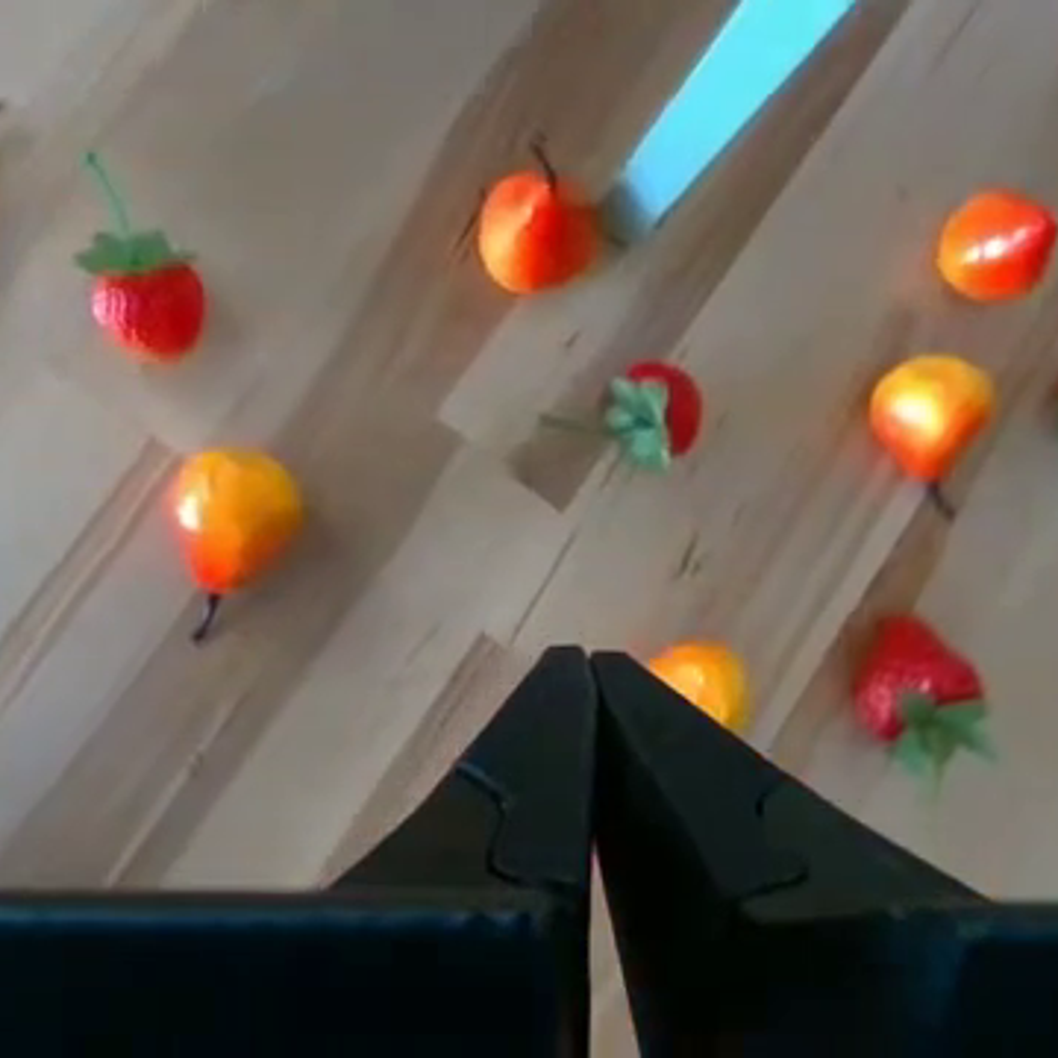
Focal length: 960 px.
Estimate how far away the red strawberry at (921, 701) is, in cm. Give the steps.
True span ≈ 3.2 cm
Opposite edges: (883, 740), (964, 659)
Apparent span = √((964 - 883)² + (740 - 659)²) = 115 px
Distance = focal length · true span / apparent span = 960 · 3.2 / 115 = 26.7 cm
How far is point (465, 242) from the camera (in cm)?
26.3
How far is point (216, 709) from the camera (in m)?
0.25
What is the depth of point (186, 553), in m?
0.25
